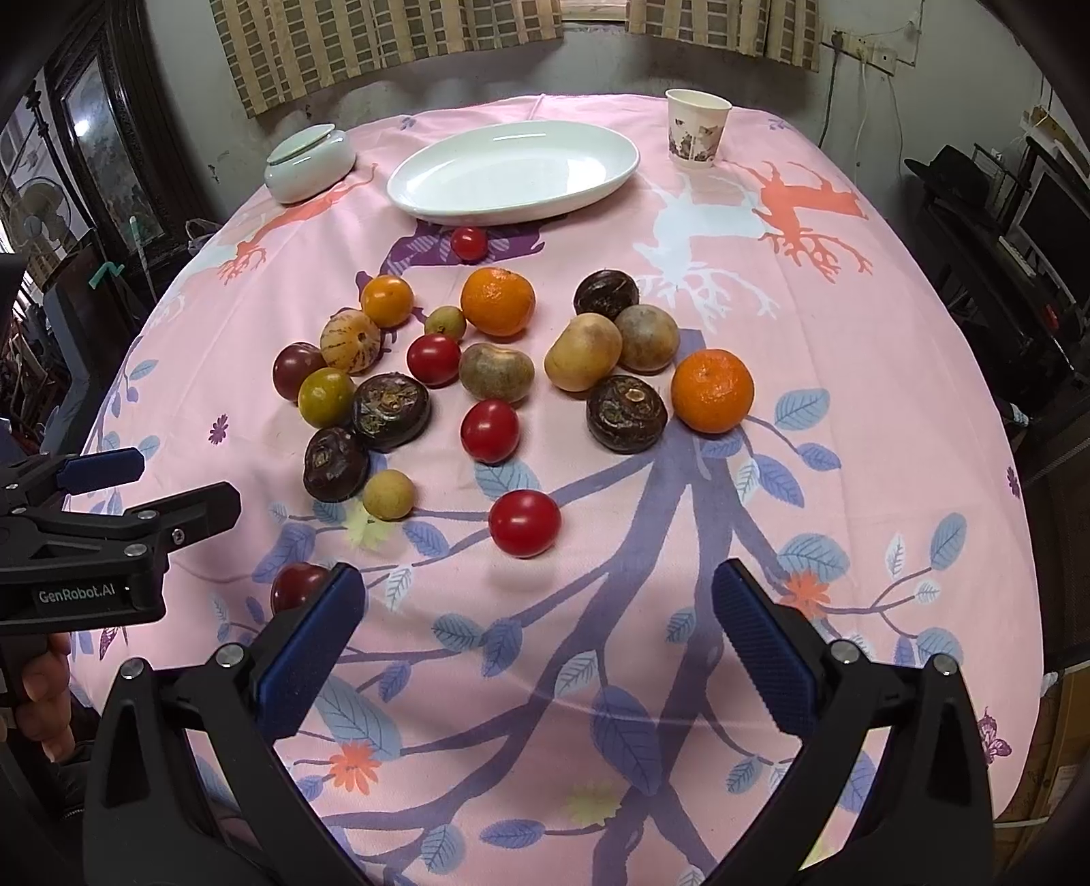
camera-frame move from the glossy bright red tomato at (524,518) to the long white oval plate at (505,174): 30 mm left, 322 mm up and 199 mm forward
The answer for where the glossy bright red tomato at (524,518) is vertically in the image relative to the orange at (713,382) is down.
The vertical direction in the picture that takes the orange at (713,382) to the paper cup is up.
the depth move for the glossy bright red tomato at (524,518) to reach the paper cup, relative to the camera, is farther
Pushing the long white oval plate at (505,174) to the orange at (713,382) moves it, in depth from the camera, closer
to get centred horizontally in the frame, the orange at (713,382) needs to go left.
